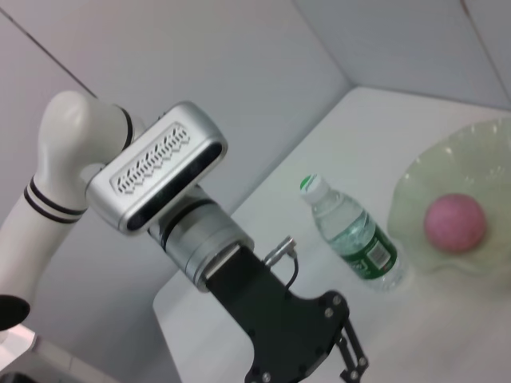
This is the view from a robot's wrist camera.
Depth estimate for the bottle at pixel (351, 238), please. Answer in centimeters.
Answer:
About 54.9 centimeters
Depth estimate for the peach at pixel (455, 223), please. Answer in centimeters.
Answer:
About 53.3 centimeters
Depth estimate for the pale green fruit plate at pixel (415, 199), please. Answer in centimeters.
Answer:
About 61.1 centimeters
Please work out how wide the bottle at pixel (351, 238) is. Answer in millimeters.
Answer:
About 59 millimeters
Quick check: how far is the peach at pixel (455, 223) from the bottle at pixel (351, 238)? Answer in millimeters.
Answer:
About 113 millimeters
